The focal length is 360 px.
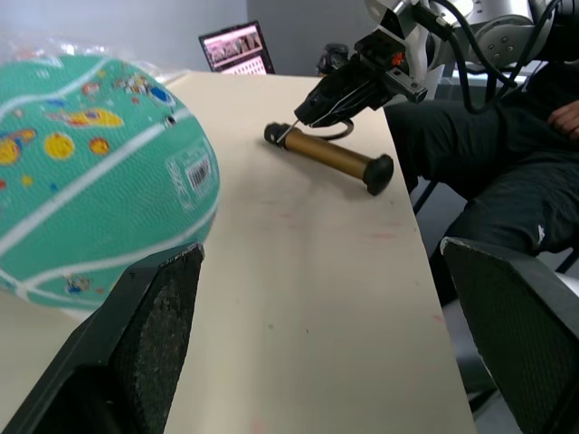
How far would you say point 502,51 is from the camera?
329 millimetres

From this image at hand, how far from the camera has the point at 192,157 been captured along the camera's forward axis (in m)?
0.211

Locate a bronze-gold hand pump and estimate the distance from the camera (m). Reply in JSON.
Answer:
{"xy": [335, 158], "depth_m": 0.415}

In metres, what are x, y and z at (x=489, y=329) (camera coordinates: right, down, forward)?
(0.045, 0.026, 0.080)

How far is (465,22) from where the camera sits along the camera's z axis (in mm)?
302

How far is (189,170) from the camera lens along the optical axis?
0.208 meters

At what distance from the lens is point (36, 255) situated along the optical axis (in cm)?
17.0

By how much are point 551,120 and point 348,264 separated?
835 millimetres

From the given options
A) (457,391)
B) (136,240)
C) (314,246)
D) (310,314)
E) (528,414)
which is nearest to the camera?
(528,414)

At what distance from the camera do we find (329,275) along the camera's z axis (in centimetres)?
30.6

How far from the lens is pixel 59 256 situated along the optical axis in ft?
0.566

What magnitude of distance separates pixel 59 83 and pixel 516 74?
38.2 centimetres

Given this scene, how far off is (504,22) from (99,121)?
341 mm

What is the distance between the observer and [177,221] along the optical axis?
204 mm

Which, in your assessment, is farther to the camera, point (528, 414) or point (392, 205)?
point (392, 205)

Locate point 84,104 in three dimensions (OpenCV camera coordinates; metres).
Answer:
(-0.102, -0.055, 0.176)

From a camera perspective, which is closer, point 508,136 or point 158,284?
point 158,284

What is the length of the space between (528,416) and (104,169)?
182mm
